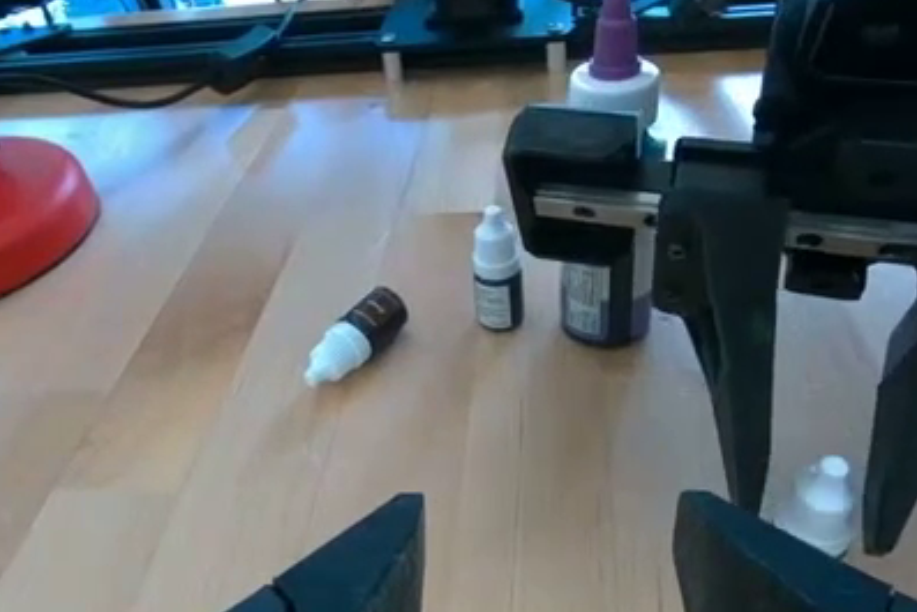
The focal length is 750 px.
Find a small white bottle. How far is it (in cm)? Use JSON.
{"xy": [493, 259], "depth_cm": 27.1}
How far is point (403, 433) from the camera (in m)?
0.256
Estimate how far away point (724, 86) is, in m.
0.436
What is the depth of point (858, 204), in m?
0.190
